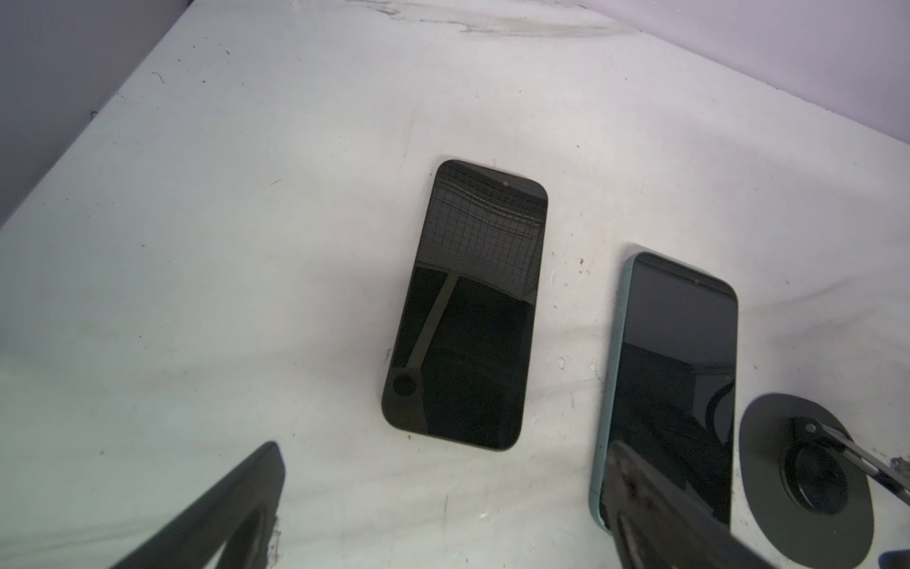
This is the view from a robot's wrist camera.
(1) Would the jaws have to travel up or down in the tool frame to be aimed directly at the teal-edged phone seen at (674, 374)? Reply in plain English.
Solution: To aim directly at the teal-edged phone seen at (674, 374), the end effector must shift, in its own frame, down.
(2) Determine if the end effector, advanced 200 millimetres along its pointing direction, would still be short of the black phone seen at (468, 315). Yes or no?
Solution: no
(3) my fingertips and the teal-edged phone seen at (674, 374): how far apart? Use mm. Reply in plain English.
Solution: Measured at the fingertips, my distance to the teal-edged phone seen at (674, 374) is 159 millimetres.
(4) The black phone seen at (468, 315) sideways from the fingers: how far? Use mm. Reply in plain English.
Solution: Lining my fingers up with the black phone seen at (468, 315) takes a sideways move of 14 millimetres right.
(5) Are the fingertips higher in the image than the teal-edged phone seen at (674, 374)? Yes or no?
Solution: No.
